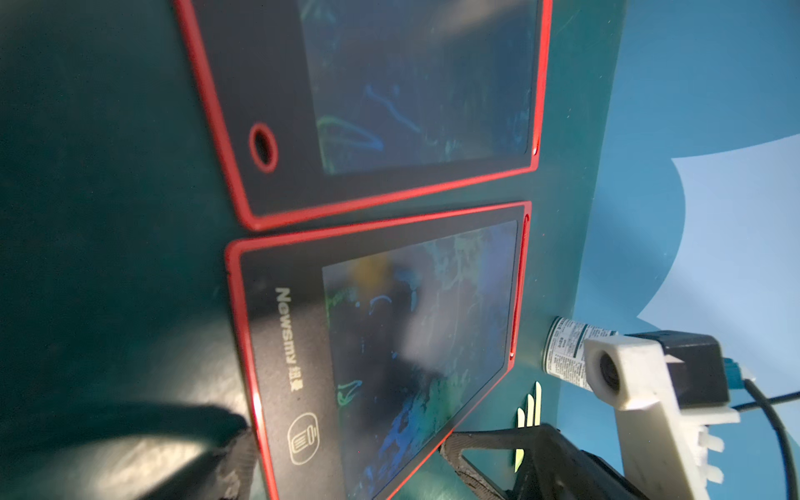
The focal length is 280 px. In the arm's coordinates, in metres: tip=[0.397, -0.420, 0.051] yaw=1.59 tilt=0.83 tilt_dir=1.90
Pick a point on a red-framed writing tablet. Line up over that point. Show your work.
Red-framed writing tablet: at (380, 346)
Spot straight below the gripper: (339, 384)
Error right in the image ~ 0.022 m
Error up in the image ~ 0.008 m
Image right, in the arm's axes = (cos(yaw), sin(yaw)) = (cos(1.59), sin(1.59)) = (-0.019, 1.000)
Image up, in the arm's axes = (-sin(yaw), cos(yaw)) = (-1.000, -0.019)
Move = error right * image right + error up * image up = 0.022 * (-0.019, 1.000) + 0.008 * (-1.000, -0.019) = (-0.008, 0.022) m
Target = tip + move = (0.397, -0.420) + (-0.008, 0.022) = (0.389, -0.398) m
Length of the move = sqrt((-0.008)**2 + 0.022**2) = 0.023 m
Lined up to begin with (within 0.02 m)? 0.023 >= 0.02, so no
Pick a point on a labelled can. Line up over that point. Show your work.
Labelled can: at (563, 350)
Spot straight below the gripper: (339, 384)
Error right in the image ~ 0.284 m
Error up in the image ~ -0.090 m (measured parallel to the ground, though from here the point appears above the landing spot)
Image right, in the arm's axes = (cos(yaw), sin(yaw)) = (cos(1.59), sin(1.59)) = (-0.019, 1.000)
Image up, in the arm's axes = (-sin(yaw), cos(yaw)) = (-1.000, -0.019)
Move = error right * image right + error up * image up = 0.284 * (-0.019, 1.000) + (-0.090) * (-1.000, -0.019) = (0.085, 0.286) m
Target = tip + move = (0.397, -0.420) + (0.085, 0.286) = (0.482, -0.134) m
Length of the move = sqrt(0.085**2 + 0.286**2) = 0.298 m
Lined up to begin with (within 0.02 m)? 0.298 >= 0.02, so no
